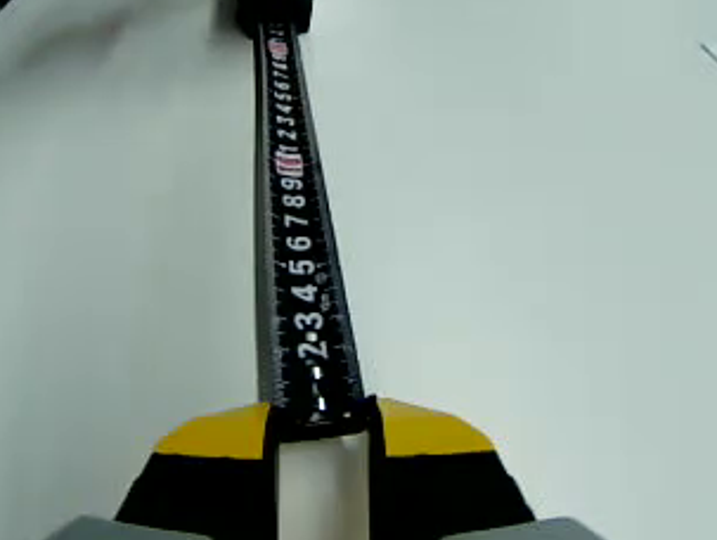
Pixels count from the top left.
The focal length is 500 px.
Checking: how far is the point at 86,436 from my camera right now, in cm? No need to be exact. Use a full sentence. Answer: Relative to the camera, the point at 86,436 sits at a depth of 13 centimetres.
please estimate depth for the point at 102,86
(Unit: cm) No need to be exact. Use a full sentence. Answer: Seen from the camera, the point at 102,86 lies at a depth of 24 centimetres.
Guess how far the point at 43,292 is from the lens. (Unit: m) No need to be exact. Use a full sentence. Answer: Along the camera's viewing axis, the point at 43,292 is 0.16 metres out.
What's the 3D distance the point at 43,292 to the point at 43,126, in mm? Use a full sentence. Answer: The distance from the point at 43,292 to the point at 43,126 is 114 millimetres.
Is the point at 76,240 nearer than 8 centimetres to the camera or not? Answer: No.
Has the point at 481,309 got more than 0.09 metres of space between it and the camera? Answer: Yes.
